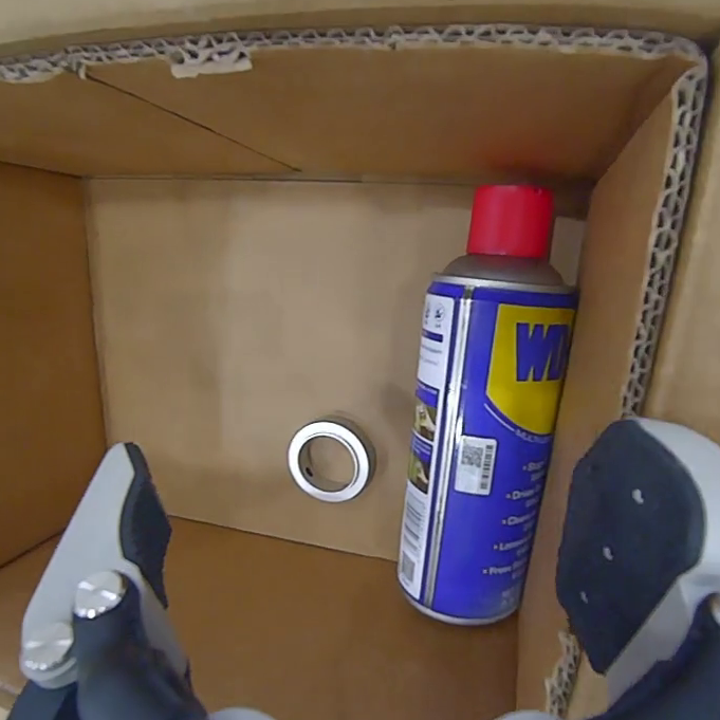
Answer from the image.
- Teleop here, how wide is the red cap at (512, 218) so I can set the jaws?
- 3.3 cm
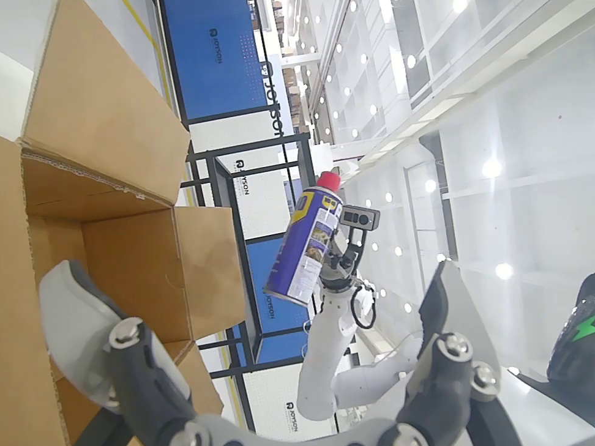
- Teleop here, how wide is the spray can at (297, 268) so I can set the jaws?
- 6.1 cm
